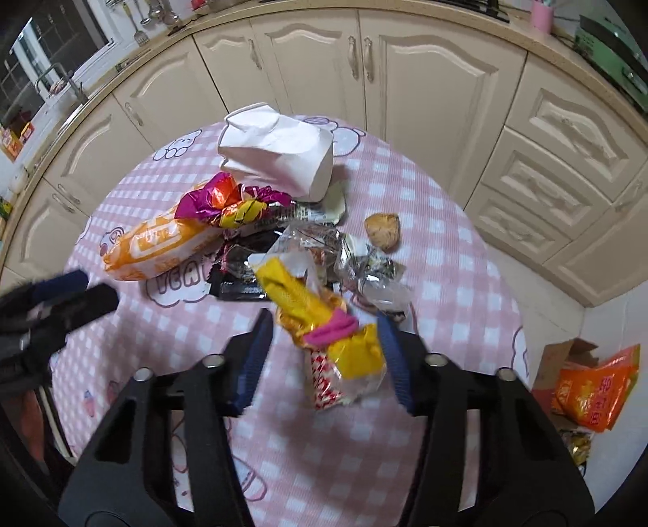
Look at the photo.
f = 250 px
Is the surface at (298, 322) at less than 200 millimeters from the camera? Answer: Yep.
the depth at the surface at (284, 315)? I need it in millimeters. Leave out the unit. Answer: 113
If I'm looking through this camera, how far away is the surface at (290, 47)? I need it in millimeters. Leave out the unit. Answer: 598
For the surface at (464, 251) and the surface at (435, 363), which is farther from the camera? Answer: surface at (464, 251)
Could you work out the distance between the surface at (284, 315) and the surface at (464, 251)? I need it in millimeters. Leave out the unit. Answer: 129
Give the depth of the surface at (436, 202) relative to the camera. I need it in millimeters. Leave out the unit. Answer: 180
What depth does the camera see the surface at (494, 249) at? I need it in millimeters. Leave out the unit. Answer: 853
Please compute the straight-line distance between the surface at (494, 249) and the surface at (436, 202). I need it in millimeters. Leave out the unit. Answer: 903
